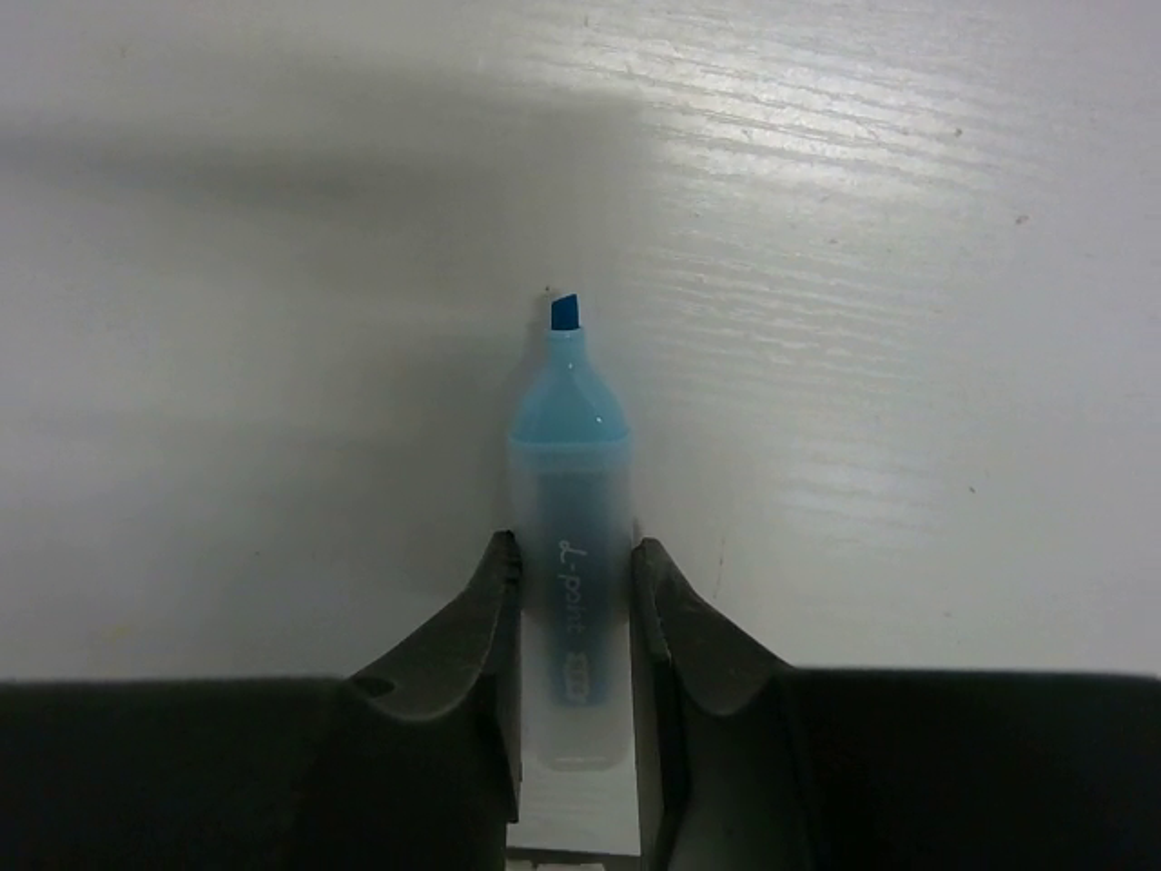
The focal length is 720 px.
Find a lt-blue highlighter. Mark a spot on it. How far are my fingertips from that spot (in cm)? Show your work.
Where the fingertips would meet: at (579, 552), depth ≈ 14.9 cm
Lt-blue highlighter: at (570, 440), depth ≈ 12.9 cm
Ahead = object depth − fingertip depth = 12.9 − 14.9 = -2.0 cm
Right of the fingertips ≈ -0.1 cm
Down from the fingertips ≈ -2.3 cm
Total distance = √(ahead² + right² + down²) = √((-2.0)² + (-0.1)² + (-2.3)²) = 3.0 cm
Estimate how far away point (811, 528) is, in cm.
15.0
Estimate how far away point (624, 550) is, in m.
0.141
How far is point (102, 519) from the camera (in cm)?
14.6
